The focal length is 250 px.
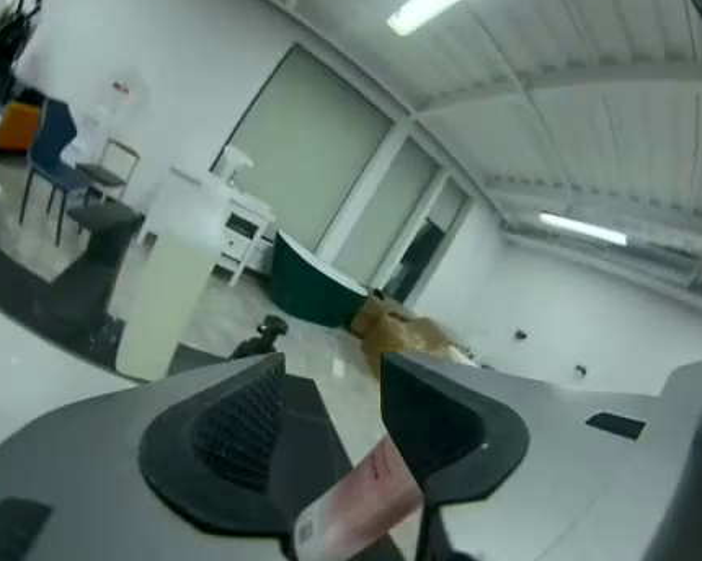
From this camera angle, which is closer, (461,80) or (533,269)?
(461,80)

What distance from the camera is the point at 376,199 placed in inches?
125.73

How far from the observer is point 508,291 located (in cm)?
418.4

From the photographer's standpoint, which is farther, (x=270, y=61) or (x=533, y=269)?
(x=533, y=269)

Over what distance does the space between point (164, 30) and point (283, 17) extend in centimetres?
132.9

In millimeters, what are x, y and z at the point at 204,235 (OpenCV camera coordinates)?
(-151, -42, 227)

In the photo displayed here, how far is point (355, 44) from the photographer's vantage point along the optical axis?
1949mm

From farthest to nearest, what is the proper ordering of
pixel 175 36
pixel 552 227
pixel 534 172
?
pixel 552 227, pixel 534 172, pixel 175 36

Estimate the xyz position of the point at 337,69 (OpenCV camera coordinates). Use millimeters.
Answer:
(-129, -2472, 2248)

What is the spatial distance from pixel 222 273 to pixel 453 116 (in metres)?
3.269

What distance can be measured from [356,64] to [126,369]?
3.425m

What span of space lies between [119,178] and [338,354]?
2543 millimetres

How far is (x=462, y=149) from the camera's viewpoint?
309.0 cm

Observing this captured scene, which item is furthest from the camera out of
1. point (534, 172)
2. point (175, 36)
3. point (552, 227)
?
point (552, 227)

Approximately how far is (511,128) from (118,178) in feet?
12.885

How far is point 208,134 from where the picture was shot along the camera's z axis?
2015mm

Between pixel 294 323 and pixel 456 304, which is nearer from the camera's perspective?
pixel 294 323

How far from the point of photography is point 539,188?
9.105 feet

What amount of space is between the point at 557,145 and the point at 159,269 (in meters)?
3.164

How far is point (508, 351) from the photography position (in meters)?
3.845

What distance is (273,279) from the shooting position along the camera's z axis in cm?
250.2

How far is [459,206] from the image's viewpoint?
388.7 centimetres

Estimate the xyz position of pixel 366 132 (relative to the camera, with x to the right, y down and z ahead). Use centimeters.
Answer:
(22.3, -186.9, 278.0)
